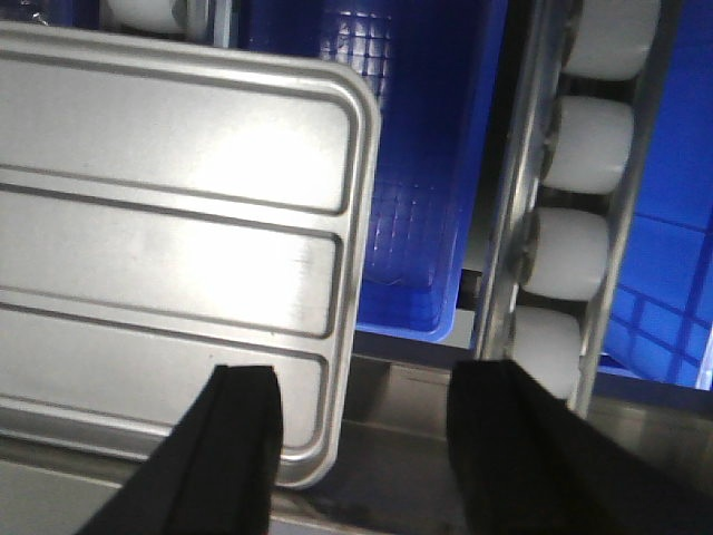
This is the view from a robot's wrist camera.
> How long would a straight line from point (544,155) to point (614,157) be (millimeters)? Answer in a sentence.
Between point (544,155) and point (614,157), the distance is 23 millimeters.
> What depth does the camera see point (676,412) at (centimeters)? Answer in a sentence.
The camera is separated from point (676,412) by 21.4 centimeters.
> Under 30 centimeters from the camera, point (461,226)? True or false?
False
